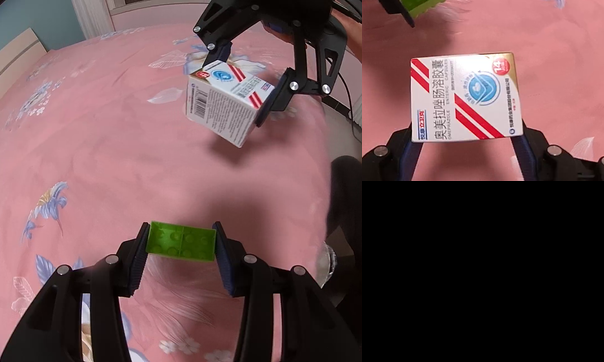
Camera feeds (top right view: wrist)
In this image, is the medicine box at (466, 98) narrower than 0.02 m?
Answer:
no
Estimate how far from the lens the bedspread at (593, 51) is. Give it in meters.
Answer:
The depth is 0.252 m.
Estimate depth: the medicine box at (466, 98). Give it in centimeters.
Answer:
Close to 8.9 cm.
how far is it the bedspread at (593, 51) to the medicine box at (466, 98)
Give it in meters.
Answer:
Close to 0.262 m.
